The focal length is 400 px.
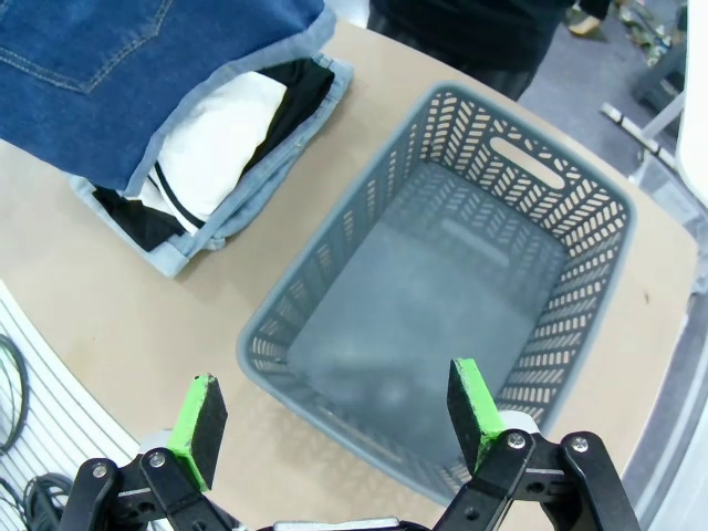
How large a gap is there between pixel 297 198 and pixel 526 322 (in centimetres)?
28.0

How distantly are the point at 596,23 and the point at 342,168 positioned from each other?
2.192 m

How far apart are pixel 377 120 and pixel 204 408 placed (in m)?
0.424

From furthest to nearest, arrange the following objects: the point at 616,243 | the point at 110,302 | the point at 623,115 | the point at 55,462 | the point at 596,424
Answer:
1. the point at 623,115
2. the point at 55,462
3. the point at 110,302
4. the point at 596,424
5. the point at 616,243

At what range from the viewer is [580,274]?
352mm

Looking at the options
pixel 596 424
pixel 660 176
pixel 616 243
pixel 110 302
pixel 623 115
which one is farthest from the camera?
pixel 623 115

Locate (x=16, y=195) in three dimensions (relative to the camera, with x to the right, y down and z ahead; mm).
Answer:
(-509, -121, 443)

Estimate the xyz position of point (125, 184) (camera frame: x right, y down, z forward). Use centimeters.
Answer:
(-20.8, -8.3, 32.0)

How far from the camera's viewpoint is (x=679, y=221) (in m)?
1.383

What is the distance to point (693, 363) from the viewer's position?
4.075 ft

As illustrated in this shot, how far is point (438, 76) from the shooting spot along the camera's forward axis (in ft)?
1.581

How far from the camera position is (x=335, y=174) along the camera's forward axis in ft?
1.450

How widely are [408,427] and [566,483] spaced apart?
0.984 ft

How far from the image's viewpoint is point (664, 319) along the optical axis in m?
0.397

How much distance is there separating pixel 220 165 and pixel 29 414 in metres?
0.394

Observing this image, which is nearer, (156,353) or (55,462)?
(156,353)

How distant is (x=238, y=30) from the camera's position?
0.270 m

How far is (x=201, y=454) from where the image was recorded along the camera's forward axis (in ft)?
0.335

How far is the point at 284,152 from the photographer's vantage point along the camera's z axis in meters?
0.419

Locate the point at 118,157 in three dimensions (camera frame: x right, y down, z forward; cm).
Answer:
(-20.5, -10.3, 30.0)

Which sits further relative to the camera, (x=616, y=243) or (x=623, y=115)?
(x=623, y=115)

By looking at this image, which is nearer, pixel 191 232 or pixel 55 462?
pixel 191 232

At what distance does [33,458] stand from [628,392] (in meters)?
0.890
